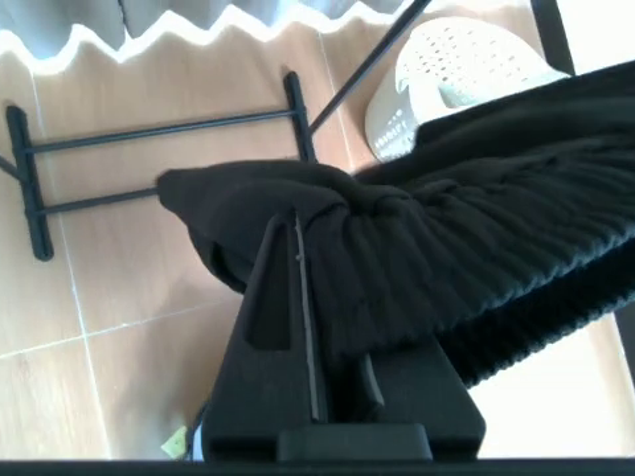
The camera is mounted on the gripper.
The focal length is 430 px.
closer to camera: the spot at pixel (421, 66) or the spot at pixel (114, 28)? Use a full sentence.
Looking at the spot at pixel (421, 66) and the spot at pixel (114, 28), what sits nearer the lens is the spot at pixel (114, 28).

depth of the spot at pixel (175, 411)
Use a full sentence.
Looking through the camera, the spot at pixel (175, 411) is about 111.5 cm away.

How far into the scene is the spot at pixel (73, 98), counting from the camera? Use a full sentence.
Relative to the camera, the spot at pixel (73, 98) sits at a depth of 112.2 cm.

Compute the depth of the spot at pixel (77, 250) in camera coordinates. Use a full sentence.
Looking through the camera, the spot at pixel (77, 250) is about 109.4 cm away.

